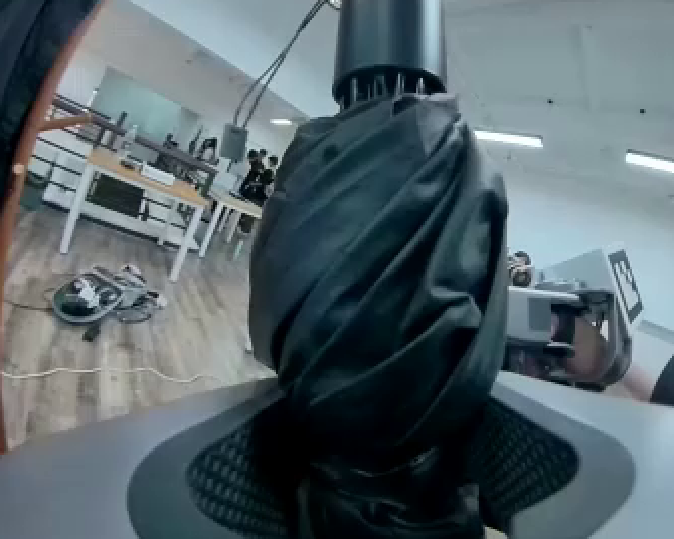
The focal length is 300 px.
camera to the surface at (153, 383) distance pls 1.47 m.
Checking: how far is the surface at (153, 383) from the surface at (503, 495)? 1.79 m.
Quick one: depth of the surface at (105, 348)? 1.47 m.
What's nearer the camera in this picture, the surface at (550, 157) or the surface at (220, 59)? The surface at (220, 59).
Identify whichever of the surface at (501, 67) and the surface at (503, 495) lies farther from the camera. The surface at (501, 67).
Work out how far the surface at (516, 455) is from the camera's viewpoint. 0.07 m.
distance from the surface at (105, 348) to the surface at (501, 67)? 4.33 m.
